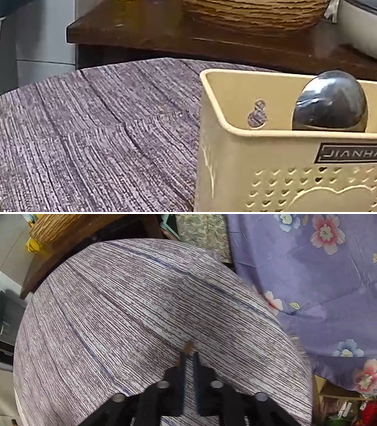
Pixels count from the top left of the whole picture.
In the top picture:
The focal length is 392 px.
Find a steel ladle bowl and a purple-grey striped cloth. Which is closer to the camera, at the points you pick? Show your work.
Steel ladle bowl: at (329, 104), depth ≈ 18.5 cm
Purple-grey striped cloth: at (101, 177), depth ≈ 37.0 cm
Compare the depths: 18.5 < 37.0
Answer: steel ladle bowl
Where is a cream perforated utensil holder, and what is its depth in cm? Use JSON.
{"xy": [300, 202], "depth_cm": 20.6}
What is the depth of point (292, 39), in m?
0.84
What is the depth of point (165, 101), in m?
0.52
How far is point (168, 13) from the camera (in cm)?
90.6
